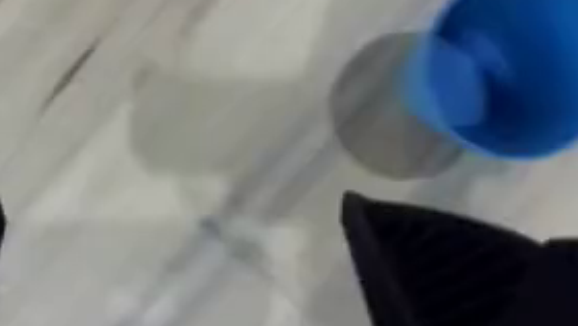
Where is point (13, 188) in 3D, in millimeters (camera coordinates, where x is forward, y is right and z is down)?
(405, -154, 15)

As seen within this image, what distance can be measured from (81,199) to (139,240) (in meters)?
0.040

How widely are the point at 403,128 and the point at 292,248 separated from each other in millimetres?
86

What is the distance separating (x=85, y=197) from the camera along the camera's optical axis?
40.7cm

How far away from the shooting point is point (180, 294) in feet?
1.351

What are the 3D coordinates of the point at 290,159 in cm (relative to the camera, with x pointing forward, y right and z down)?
(41.0, -0.1, -0.2)

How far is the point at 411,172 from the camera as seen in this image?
1.354 feet

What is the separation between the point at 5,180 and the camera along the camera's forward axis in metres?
0.405

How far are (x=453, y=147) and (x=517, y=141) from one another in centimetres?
6.5

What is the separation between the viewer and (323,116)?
0.410 meters

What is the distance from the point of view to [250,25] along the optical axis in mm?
405

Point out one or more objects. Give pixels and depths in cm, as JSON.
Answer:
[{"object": "cup", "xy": [519, 62], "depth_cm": 38.6}]

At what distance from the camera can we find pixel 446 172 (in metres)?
0.413

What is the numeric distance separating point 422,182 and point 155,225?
0.143 metres

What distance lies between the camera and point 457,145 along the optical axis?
41.3 centimetres
